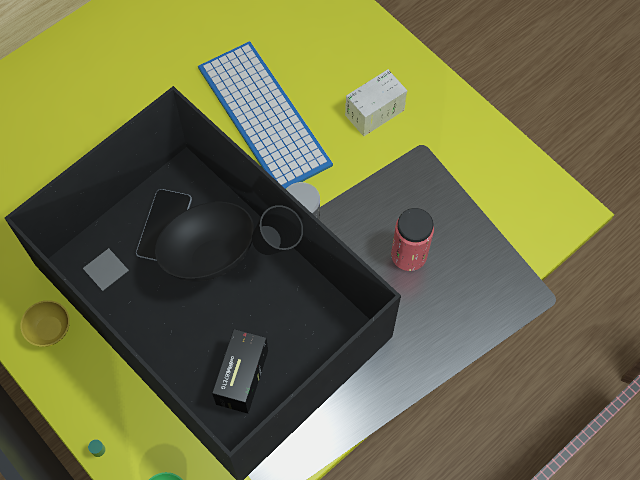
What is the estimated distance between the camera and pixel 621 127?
3.005m

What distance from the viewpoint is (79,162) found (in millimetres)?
1825

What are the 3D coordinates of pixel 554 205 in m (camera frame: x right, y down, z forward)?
(0.481, -0.071, 2.039)

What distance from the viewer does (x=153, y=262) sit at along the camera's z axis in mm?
1978

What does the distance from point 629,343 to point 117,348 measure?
151.5 cm

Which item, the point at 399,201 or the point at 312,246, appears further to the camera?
the point at 399,201

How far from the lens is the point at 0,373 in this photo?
2.680 m

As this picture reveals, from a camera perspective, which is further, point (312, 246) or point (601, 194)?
point (601, 194)

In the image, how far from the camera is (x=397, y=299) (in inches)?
67.62

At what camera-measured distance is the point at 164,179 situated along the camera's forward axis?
205.6cm

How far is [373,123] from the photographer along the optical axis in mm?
2083

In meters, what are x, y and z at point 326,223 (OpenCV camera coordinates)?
(0.013, -0.034, 2.018)

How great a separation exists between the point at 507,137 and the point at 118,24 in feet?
2.942

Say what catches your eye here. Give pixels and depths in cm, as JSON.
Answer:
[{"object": "keyboard", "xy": [265, 116], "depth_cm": 210.5}, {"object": "bowl", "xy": [45, 323], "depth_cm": 192.5}]

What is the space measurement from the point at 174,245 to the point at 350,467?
3.107 feet

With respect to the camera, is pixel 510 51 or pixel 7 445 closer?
pixel 7 445

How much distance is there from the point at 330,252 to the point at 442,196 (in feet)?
1.098

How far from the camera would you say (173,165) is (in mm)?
2069
